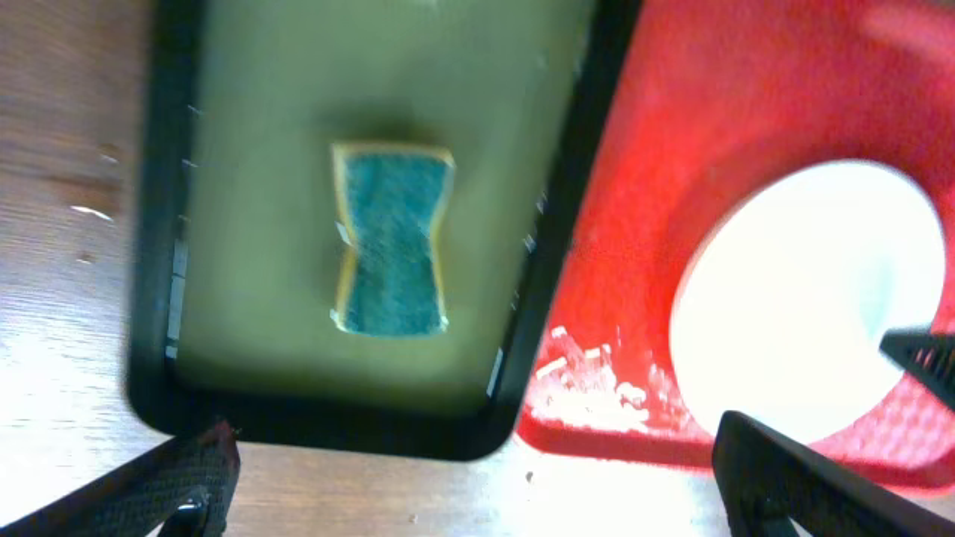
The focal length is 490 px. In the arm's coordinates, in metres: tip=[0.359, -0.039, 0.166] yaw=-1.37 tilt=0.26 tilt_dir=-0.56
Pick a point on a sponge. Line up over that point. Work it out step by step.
Sponge: pixel (393, 176)
Spot straight below the gripper: (422, 259)
Offset right in the picture ≈ -0.012 m
Offset up in the picture ≈ 0.039 m
Picture right, in the arm's axes = (cos(yaw), sin(yaw)) = (cos(-1.37), sin(-1.37)) = (0.199, -0.980)
Picture up, in the arm's axes = (-sin(yaw), cos(yaw)) = (0.980, 0.199)
Move = offset right * picture right + offset up * picture up = -0.012 * (0.199, -0.980) + 0.039 * (0.980, 0.199) = (0.036, 0.020) m
Target = tip + move = (0.359, -0.039) + (0.036, 0.020) = (0.395, -0.019) m
Distance to move = sqrt(0.036^2 + 0.020^2) = 0.041 m
Lined up before moving (within 0.02 m)? 0.041 >= 0.02, so no
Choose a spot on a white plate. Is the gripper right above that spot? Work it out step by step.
White plate: pixel (813, 273)
Spot straight below the gripper: (422, 259)
Offset right in the picture ≈ 0.253 m
Offset up in the picture ≈ -0.025 m
Picture right, in the arm's axes = (cos(yaw), sin(yaw)) = (cos(-1.37), sin(-1.37)) = (0.199, -0.980)
Picture up, in the arm's axes = (-sin(yaw), cos(yaw)) = (0.980, 0.199)
Move = offset right * picture right + offset up * picture up = 0.253 * (0.199, -0.980) + (-0.025) * (0.980, 0.199) = (0.026, -0.253) m
Target = tip + move = (0.359, -0.039) + (0.026, -0.253) = (0.385, -0.292) m
Distance to move = sqrt(0.026^2 + (-0.253)^2) = 0.254 m
Lined up (within 0.02 m)? 0.254 >= 0.02, so no
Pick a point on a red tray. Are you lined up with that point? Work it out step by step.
Red tray: pixel (778, 87)
Spot straight below the gripper: (422, 259)
Offset right in the picture ≈ 0.205 m
Offset up in the picture ≈ 0.087 m
Picture right, in the arm's axes = (cos(yaw), sin(yaw)) = (cos(-1.37), sin(-1.37)) = (0.199, -0.980)
Picture up, in the arm's axes = (-sin(yaw), cos(yaw)) = (0.980, 0.199)
Move = offset right * picture right + offset up * picture up = 0.205 * (0.199, -0.980) + 0.087 * (0.980, 0.199) = (0.126, -0.184) m
Target = tip + move = (0.359, -0.039) + (0.126, -0.184) = (0.485, -0.223) m
Distance to move = sqrt(0.126^2 + (-0.184)^2) = 0.223 m
Lined up (within 0.02 m)? 0.223 >= 0.02, so no
